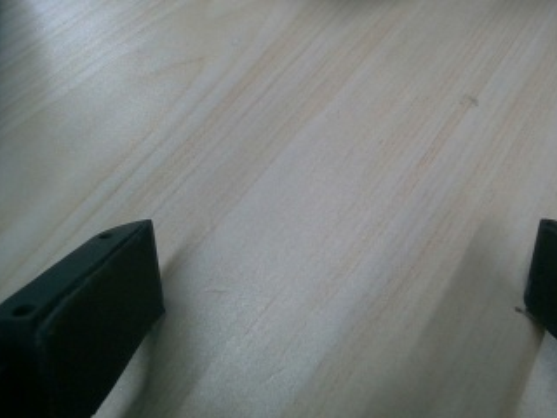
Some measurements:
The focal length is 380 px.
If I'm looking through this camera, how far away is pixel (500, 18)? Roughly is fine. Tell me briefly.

From where the picture was taken, pixel (500, 18) is about 6 inches away.

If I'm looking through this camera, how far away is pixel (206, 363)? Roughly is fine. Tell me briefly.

From where the picture was taken, pixel (206, 363) is about 4 inches away.

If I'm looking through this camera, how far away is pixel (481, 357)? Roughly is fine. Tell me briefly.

From where the picture was taken, pixel (481, 357) is about 3 inches away.

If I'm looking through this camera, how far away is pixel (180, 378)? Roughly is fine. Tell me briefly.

From where the picture was taken, pixel (180, 378) is about 4 inches away.

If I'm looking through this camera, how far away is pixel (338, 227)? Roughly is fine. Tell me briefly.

From where the picture was taken, pixel (338, 227) is about 4 inches away.

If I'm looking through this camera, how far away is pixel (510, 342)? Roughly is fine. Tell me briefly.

From where the picture was taken, pixel (510, 342) is about 3 inches away.

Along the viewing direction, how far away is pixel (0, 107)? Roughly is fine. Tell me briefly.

Relative to the camera, pixel (0, 107) sits at a depth of 5 inches.

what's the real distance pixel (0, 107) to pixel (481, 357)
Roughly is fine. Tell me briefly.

The estimated distance from pixel (481, 357) to pixel (0, 107) is 6 inches.

